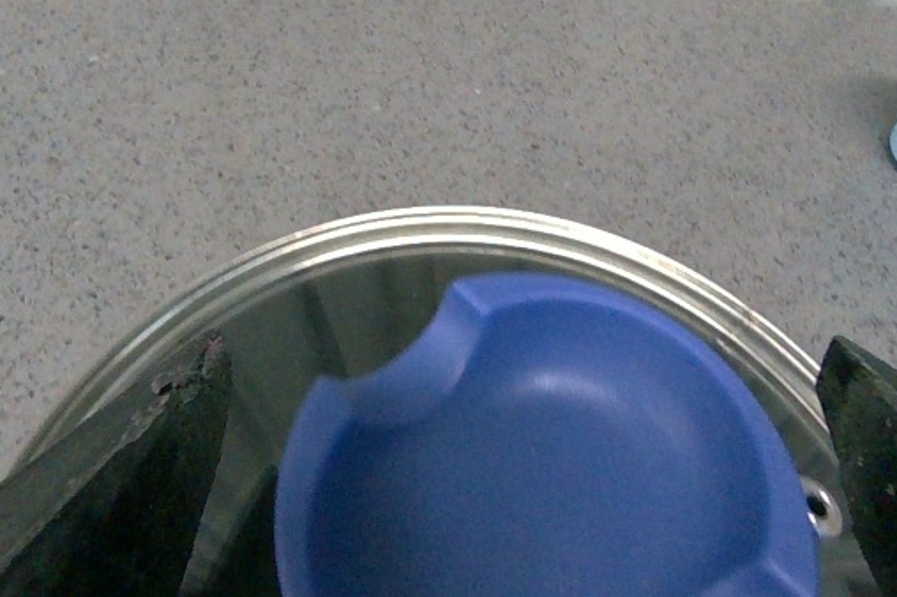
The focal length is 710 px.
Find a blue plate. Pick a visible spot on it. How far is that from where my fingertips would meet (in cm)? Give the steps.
Where the fingertips would meet: pixel (524, 358), depth ≈ 10.2 cm
Blue plate: pixel (557, 470), depth ≈ 8.7 cm
Forward = object depth - fingertip depth = 8.7 - 10.2 = -1.5 cm
Right of the fingertips ≈ 0.3 cm
Down from the fingertips ≈ 1.1 cm
Distance = √(forward² + right² + down²) = √((-1.5)² + 0.3² + 1.1²) = 1.9 cm
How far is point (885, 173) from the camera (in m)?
0.33
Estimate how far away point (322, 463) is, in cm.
7.8
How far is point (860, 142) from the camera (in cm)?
34.8
